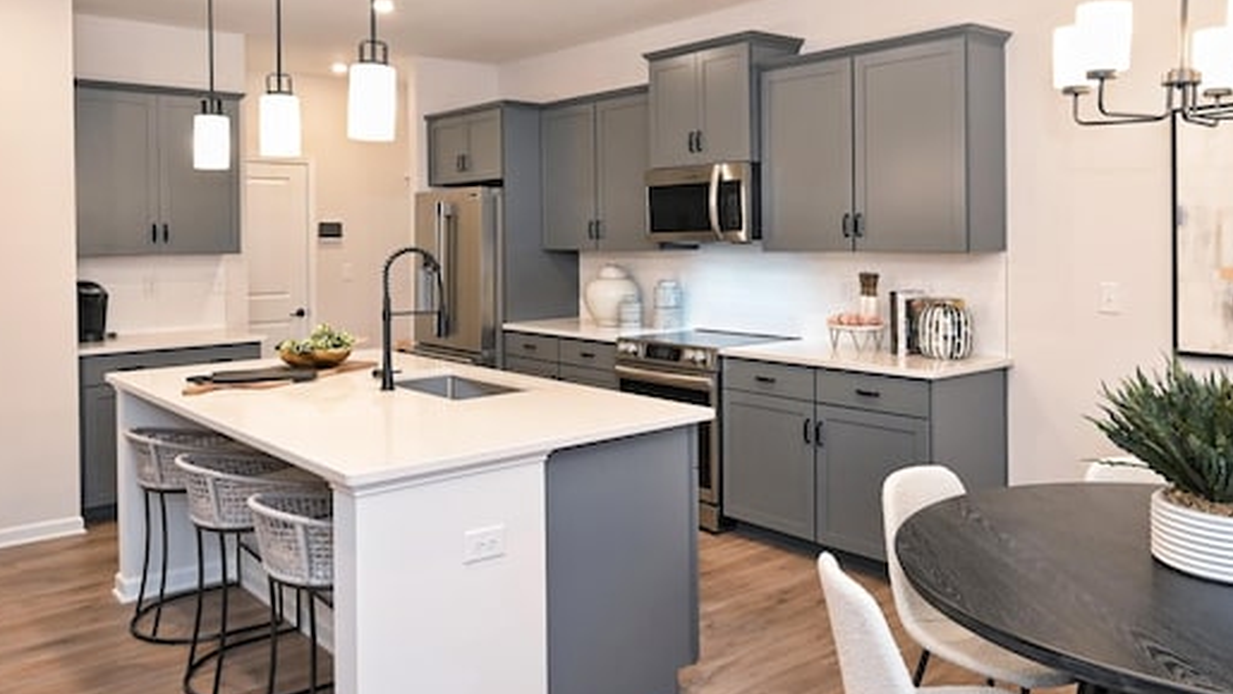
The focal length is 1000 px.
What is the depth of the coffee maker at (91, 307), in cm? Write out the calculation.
Edges: (92, 280), (92, 342)
True size ≈ 32.6 cm
Size in the image = 342 - 280 = 62 px
Depth = focal length * true size / size in the image = 1000 * 32.6 / 62 = 525.8 cm
